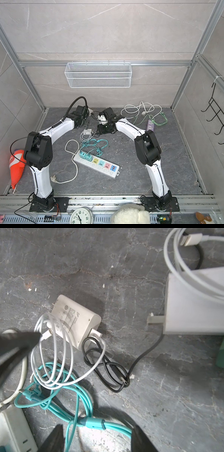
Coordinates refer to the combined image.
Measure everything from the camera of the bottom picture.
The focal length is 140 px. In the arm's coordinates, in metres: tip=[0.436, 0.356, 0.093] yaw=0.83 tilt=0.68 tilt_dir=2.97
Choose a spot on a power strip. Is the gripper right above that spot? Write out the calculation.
Power strip: at (8, 433)
Where the gripper would land: (122, 402)
Offset right in the picture ≈ -0.161 m
Offset up in the picture ≈ -0.051 m
Picture right, in the arm's axes = (cos(yaw), sin(yaw)) = (cos(0.83), sin(0.83)) = (0.675, 0.738)
Picture up, in the arm's axes = (-sin(yaw), cos(yaw)) = (-0.738, 0.675)
Move = offset right · picture right + offset up · picture up = -0.161 · (0.675, 0.738) + (-0.051) · (-0.738, 0.675) = (-0.071, -0.153) m
Goal = tip + move = (0.436, 0.356) + (-0.071, -0.153) = (0.365, 0.203) m
Length of the move = √((-0.071)² + (-0.153)²) = 0.169 m
Lined up (within 0.02 m)? 0.169 ≥ 0.02, so no
